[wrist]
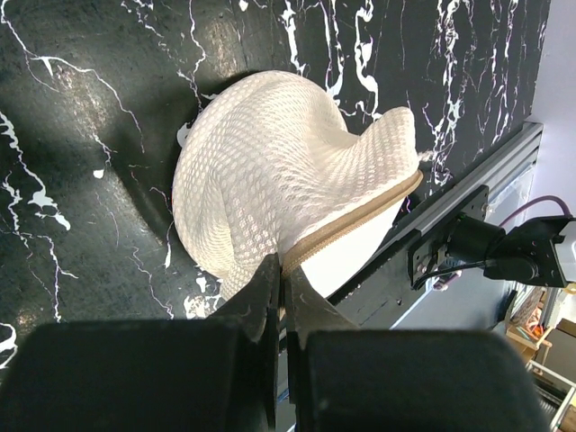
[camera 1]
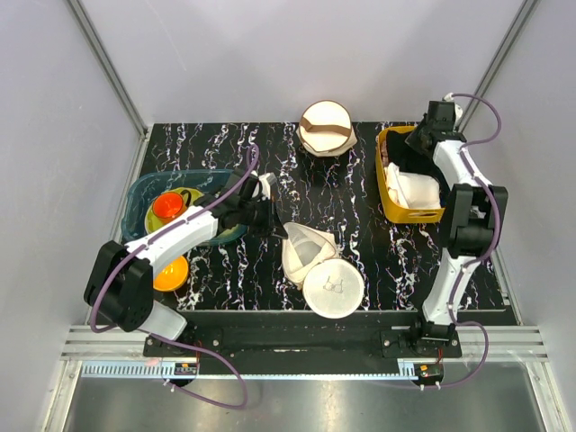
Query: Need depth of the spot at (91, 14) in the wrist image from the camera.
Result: 17.3 cm
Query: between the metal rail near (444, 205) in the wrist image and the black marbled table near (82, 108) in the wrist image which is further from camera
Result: The metal rail
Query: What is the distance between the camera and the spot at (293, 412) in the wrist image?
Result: 6.8 cm
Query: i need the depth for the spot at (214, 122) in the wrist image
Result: 21.5 cm
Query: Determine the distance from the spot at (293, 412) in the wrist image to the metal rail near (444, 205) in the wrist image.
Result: 46.9 cm
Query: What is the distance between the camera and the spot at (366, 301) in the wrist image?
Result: 43.0 cm
